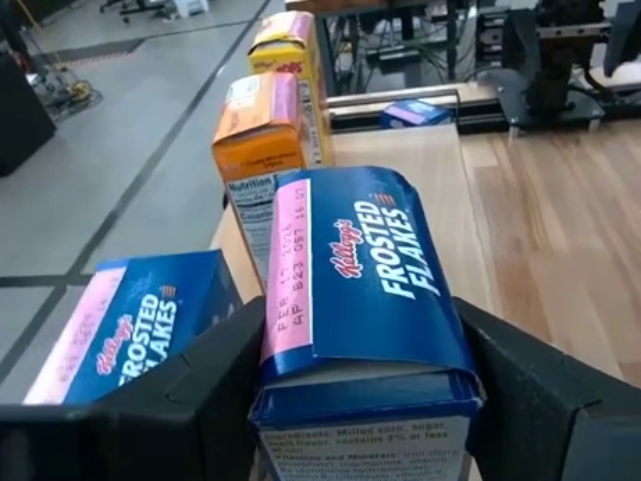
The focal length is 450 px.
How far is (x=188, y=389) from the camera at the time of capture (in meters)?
0.06

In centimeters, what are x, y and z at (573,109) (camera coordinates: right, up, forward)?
(36.4, 18.9, 64.1)

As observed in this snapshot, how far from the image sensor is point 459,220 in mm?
318

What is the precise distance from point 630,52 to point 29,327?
2.04 metres

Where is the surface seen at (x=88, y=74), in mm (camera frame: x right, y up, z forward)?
(-2147, 1536, 4137)

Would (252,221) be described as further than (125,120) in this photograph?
No

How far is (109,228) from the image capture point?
7.250 ft

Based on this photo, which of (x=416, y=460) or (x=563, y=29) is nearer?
(x=416, y=460)

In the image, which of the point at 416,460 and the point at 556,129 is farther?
the point at 556,129

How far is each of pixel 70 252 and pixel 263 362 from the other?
234.3 centimetres

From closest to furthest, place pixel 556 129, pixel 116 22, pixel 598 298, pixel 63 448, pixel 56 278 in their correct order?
pixel 63 448 < pixel 598 298 < pixel 556 129 < pixel 56 278 < pixel 116 22

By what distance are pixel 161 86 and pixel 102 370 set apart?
3.89 metres

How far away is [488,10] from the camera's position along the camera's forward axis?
464 mm

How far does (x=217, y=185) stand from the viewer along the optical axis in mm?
2348

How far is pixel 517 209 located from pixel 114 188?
241.4 centimetres

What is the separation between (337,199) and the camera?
4.17 inches

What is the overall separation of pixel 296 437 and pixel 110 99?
403.5 cm

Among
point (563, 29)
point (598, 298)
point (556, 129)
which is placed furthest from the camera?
point (556, 129)

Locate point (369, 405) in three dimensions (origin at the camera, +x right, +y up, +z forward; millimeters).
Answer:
(8, -28, 76)

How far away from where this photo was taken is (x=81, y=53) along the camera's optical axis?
467.5cm

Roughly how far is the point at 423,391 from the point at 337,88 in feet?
6.66

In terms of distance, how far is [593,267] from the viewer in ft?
1.48

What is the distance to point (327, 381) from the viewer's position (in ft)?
0.26
